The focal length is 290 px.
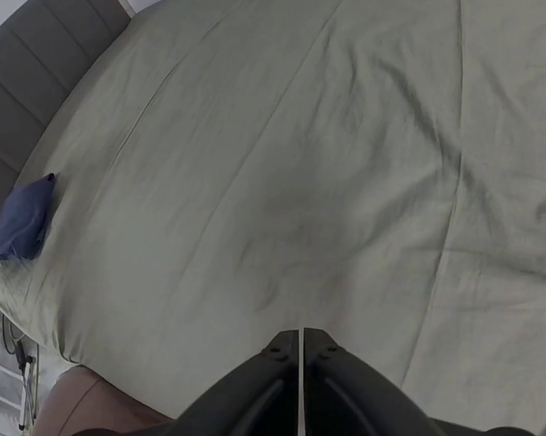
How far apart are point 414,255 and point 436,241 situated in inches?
0.90

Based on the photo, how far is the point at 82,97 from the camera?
67.7 centimetres

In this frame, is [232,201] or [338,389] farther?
[232,201]

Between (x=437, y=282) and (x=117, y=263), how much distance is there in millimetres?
351

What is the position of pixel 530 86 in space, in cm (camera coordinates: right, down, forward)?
(31.1, -16.3, 24.0)

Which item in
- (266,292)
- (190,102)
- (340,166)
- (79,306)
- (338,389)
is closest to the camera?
(338,389)

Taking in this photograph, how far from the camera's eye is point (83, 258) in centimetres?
36.7

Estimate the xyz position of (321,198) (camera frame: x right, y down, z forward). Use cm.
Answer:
(4.6, -1.9, 27.6)

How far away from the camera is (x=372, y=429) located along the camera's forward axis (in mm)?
54

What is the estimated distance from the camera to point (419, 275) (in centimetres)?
21.3

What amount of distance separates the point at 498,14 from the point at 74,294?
785 mm

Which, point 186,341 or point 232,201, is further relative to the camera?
point 232,201

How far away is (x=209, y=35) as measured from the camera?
1.744 ft

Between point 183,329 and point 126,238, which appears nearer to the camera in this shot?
point 183,329

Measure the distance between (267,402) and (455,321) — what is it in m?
0.186

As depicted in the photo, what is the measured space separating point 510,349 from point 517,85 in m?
0.301

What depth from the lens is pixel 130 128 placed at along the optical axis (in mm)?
464

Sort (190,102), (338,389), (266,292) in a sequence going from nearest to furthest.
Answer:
(338,389)
(266,292)
(190,102)

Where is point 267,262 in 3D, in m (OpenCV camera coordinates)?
(-0.005, 0.040, 0.267)

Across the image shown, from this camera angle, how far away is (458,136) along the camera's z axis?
24.9 cm

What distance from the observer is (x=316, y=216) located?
0.269 metres

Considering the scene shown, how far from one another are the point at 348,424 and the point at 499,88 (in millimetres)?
375

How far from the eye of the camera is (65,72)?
0.753 meters
